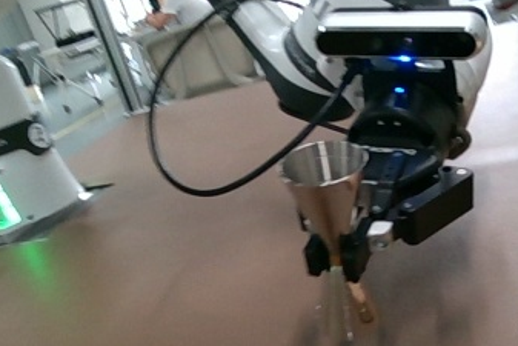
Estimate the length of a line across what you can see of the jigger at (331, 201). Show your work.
Physical span ≈ 3.7 cm
Endpoints: (290, 194), (355, 206)
Apparent span = √((355 − 290)² + (206 − 194)²) = 66 px
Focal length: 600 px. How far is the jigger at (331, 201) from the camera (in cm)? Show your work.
Depth = focal length × physical span / apparent span = 600 × 3.7 / 66 = 33.6 cm
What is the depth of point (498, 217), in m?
0.54
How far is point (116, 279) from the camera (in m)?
0.64
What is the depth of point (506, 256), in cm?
48.5
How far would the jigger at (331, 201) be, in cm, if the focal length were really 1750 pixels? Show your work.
Depth = focal length × physical span / apparent span = 1750 × 3.7 / 66 = 98.1 cm
